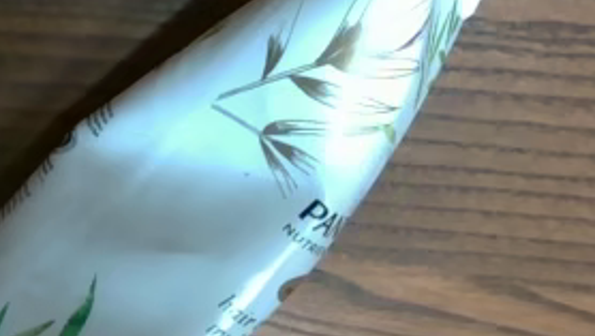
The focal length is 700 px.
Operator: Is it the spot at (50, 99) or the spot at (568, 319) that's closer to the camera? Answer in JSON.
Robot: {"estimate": "spot at (50, 99)"}
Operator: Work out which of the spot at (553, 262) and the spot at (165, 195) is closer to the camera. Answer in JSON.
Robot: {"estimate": "spot at (165, 195)"}
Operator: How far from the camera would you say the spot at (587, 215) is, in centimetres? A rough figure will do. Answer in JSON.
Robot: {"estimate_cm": 22}
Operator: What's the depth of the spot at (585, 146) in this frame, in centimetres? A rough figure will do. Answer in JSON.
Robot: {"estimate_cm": 21}
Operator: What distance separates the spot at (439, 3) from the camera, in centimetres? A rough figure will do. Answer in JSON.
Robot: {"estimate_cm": 13}
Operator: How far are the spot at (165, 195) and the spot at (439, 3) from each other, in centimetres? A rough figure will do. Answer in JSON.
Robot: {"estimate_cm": 7}
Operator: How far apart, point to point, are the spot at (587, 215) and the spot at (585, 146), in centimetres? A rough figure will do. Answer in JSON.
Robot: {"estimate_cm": 2}
